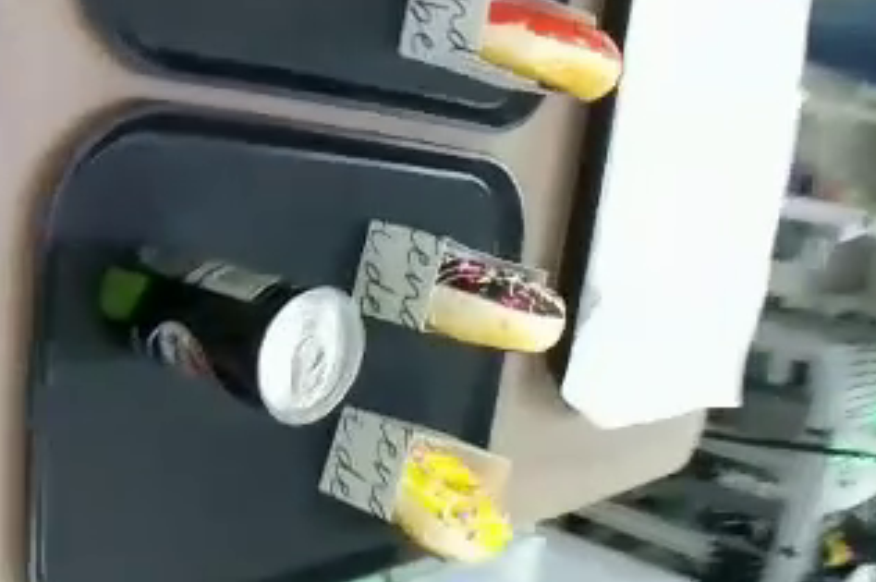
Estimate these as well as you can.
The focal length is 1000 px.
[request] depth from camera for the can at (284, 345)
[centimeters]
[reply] Approximately 35.7 centimeters
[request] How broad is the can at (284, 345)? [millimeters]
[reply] Approximately 45 millimeters
